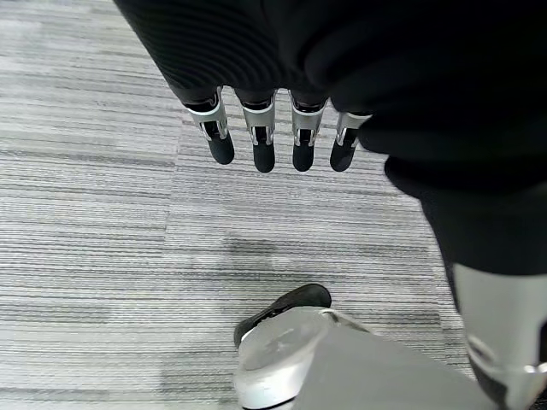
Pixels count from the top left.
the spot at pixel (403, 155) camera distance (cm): 6.3
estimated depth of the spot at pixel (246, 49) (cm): 7.1
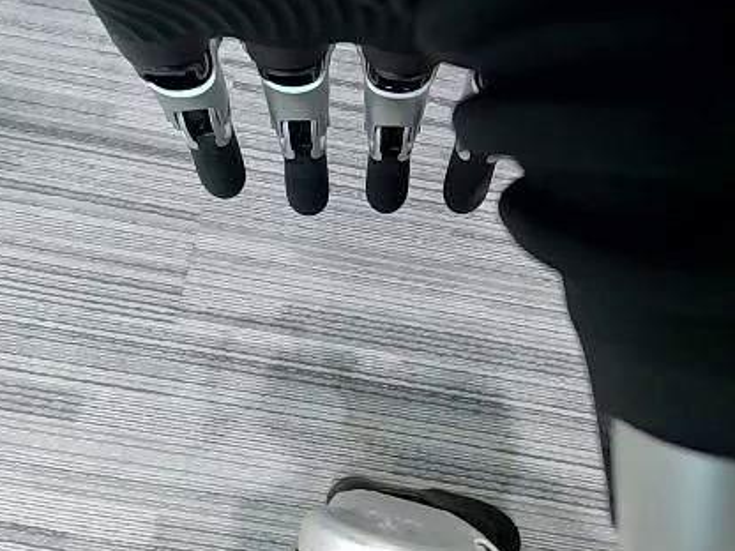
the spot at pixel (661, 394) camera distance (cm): 6.8
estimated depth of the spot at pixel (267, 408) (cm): 53.1
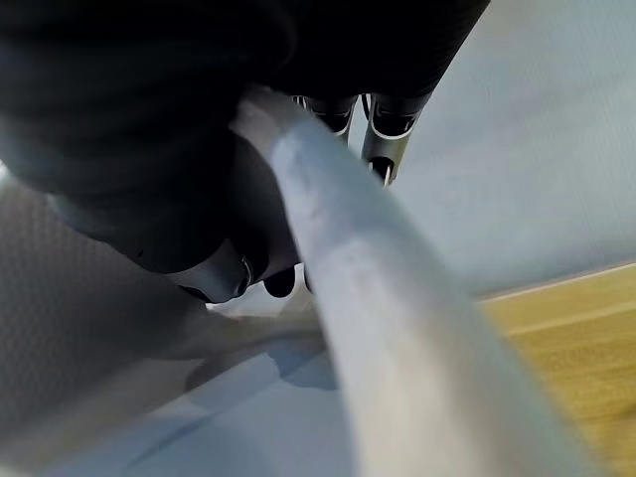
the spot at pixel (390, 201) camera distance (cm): 6.2
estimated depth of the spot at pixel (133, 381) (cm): 11.8
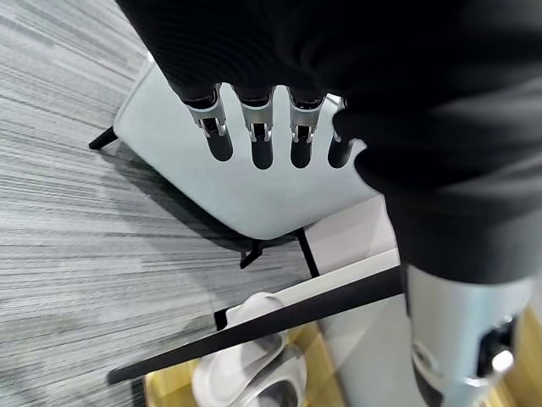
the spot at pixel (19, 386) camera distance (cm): 42.3
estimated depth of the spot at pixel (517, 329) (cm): 6.6
